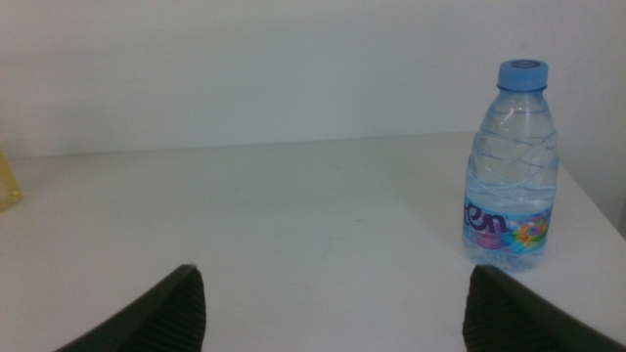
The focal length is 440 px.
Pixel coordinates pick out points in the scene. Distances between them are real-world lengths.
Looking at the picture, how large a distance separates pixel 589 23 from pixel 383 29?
0.252 meters

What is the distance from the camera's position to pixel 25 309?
1.222ft

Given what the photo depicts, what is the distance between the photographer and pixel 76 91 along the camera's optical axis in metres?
0.637

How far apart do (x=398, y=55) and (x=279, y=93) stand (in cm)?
16.8

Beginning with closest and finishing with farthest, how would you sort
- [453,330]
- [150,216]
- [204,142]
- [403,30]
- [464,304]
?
[453,330] < [464,304] < [150,216] < [403,30] < [204,142]

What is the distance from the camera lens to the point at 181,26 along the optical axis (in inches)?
22.90

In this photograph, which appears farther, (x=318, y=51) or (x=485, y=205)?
(x=318, y=51)

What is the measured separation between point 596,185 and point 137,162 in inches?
26.41

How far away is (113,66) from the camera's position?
2.018 ft

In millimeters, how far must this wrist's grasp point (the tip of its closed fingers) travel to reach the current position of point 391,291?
242

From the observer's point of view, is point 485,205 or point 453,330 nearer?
point 453,330

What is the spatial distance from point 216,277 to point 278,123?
303mm

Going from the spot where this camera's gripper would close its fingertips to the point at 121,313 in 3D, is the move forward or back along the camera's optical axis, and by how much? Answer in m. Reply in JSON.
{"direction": "back", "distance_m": 0.029}

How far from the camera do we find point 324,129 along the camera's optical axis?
0.636 meters

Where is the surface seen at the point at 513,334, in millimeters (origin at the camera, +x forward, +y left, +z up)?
(93, -43, -33)

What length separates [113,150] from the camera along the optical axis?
0.681 meters

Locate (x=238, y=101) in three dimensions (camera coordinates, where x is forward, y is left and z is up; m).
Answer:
(0.626, 0.097, 0.109)

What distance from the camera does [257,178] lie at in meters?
0.556

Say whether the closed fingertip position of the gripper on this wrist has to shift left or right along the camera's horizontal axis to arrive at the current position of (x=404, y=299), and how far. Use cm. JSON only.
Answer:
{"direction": "right", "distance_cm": 6.7}

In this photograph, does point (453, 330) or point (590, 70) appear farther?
point (590, 70)

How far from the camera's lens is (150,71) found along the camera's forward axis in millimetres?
614

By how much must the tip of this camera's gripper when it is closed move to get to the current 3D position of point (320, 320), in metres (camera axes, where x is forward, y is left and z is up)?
(0.208, -0.003, -0.073)

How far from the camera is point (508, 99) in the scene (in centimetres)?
30.9

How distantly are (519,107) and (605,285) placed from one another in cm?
15.2

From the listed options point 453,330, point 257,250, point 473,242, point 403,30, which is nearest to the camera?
point 453,330

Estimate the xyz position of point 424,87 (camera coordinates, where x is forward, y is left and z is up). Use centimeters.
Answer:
(59.9, -16.0, 12.3)

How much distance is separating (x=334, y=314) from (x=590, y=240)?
0.234 metres
